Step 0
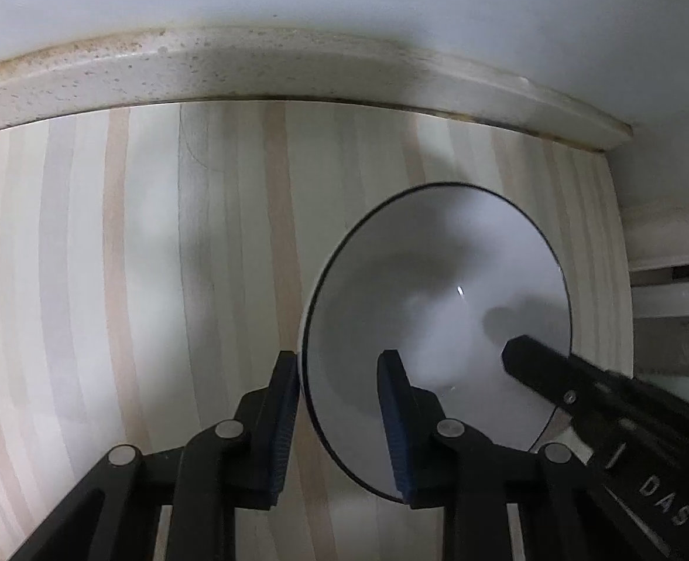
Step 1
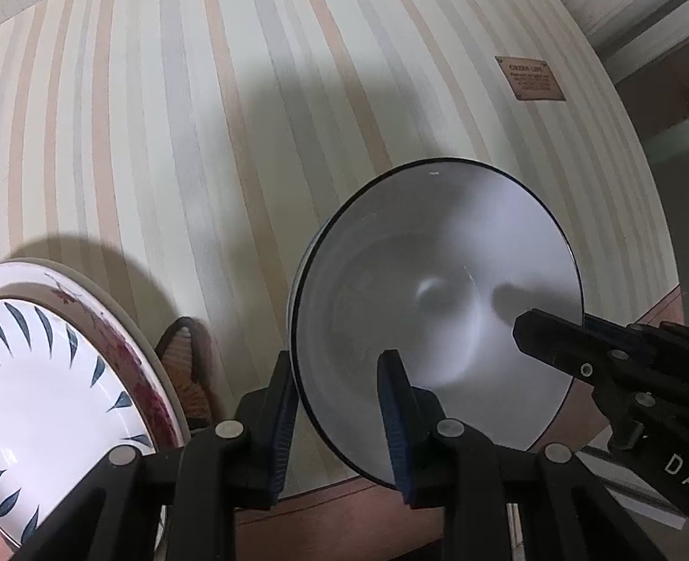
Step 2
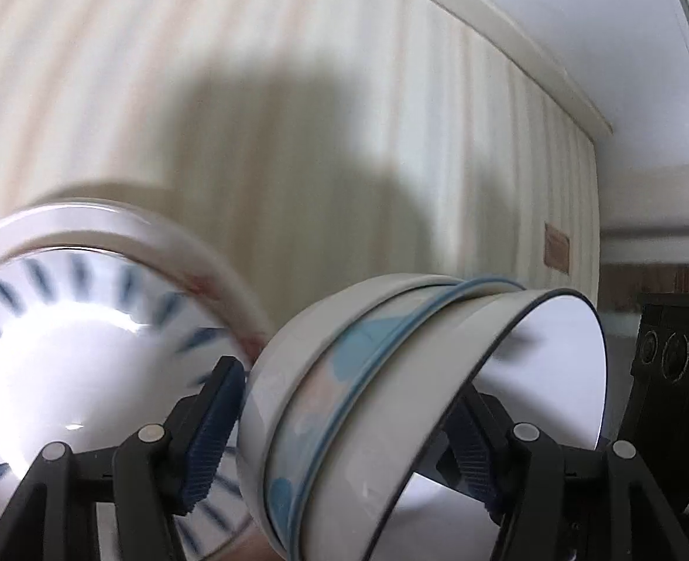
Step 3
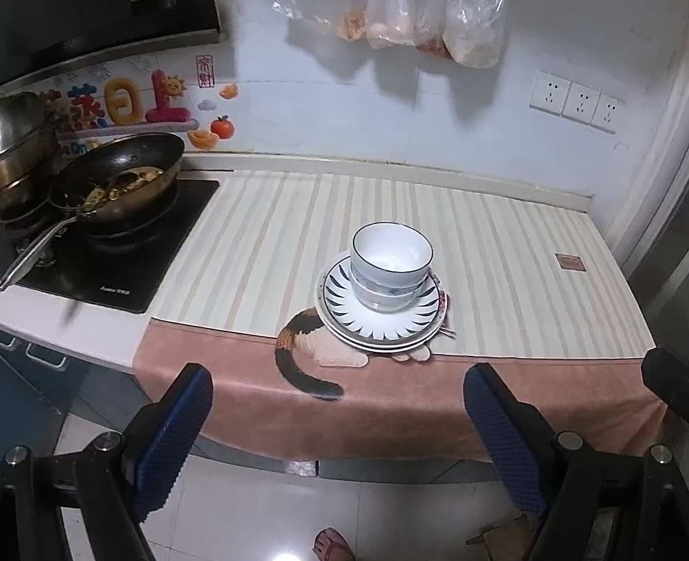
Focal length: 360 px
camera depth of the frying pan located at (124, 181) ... 658 mm
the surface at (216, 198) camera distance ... 779 mm
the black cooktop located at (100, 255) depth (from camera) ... 624 mm
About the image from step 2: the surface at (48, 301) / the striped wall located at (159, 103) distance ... 132 mm
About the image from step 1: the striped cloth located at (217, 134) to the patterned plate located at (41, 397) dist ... 217 mm
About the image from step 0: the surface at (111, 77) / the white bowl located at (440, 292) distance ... 202 mm
